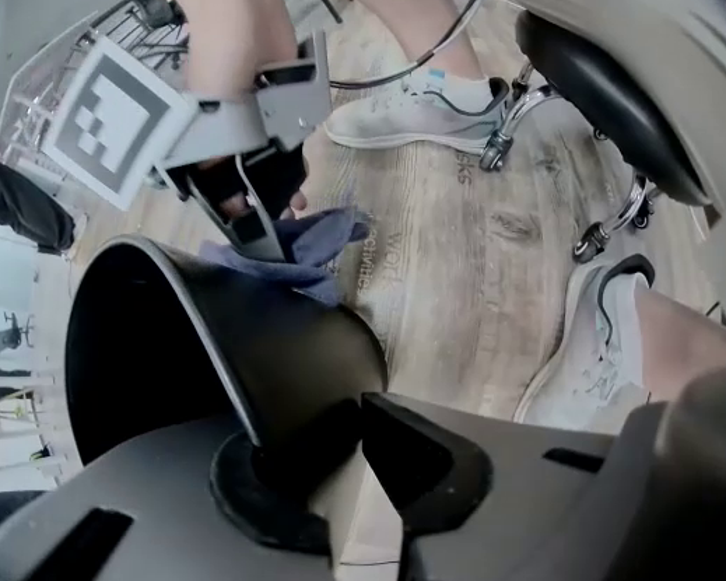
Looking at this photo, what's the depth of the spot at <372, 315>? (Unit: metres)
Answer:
The camera is 0.290 m from the spot at <372, 315>.
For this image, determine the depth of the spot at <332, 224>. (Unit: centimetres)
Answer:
18.2 cm.
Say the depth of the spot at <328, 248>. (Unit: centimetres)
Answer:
18.5 cm, roughly.
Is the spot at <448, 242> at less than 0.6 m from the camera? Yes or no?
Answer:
yes
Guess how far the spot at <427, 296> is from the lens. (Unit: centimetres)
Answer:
The spot at <427, 296> sits about 28.3 cm away.
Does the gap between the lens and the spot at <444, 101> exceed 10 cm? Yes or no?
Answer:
yes
